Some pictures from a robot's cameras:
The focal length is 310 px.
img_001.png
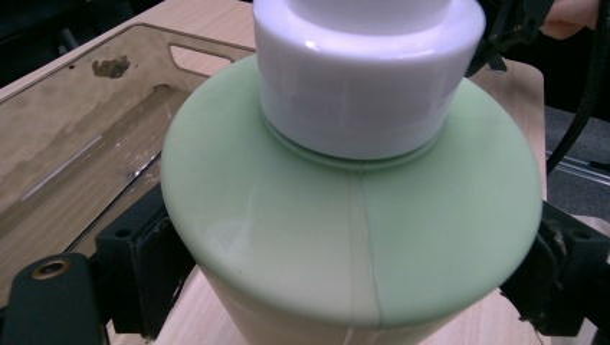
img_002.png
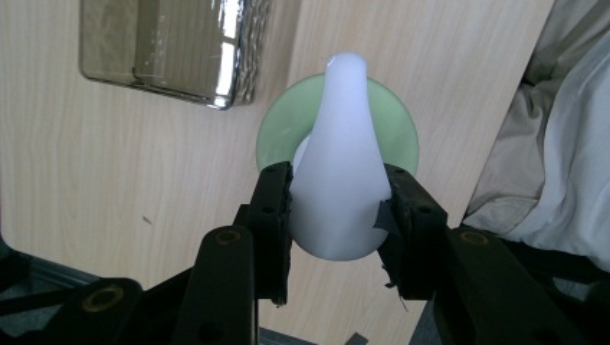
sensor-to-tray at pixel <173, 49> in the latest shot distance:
35.4 centimetres.
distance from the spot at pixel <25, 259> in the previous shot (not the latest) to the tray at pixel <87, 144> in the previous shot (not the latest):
12.2 centimetres.
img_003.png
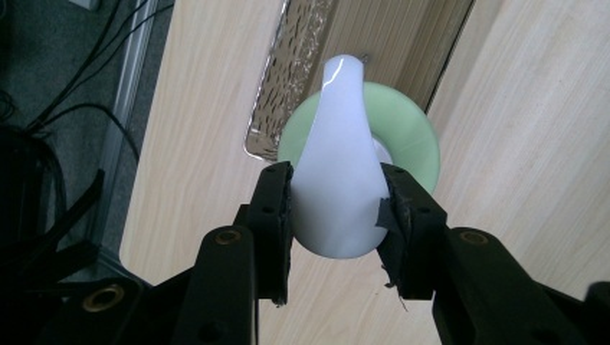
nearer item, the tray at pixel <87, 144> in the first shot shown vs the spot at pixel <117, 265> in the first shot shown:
The spot at pixel <117, 265> in the first shot shown.
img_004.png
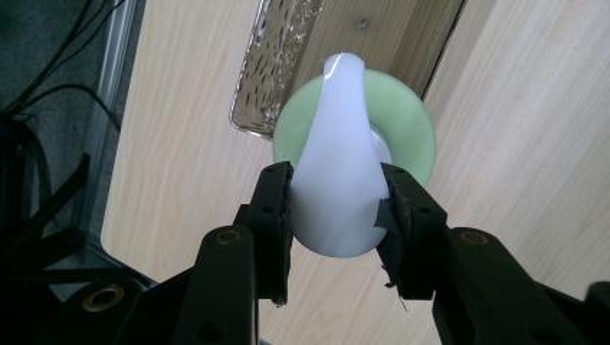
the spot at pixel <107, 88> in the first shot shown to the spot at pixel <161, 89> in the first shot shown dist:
6.5 centimetres.
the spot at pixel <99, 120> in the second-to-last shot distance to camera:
123.9 centimetres.
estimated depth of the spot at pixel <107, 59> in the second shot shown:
32.1 centimetres.
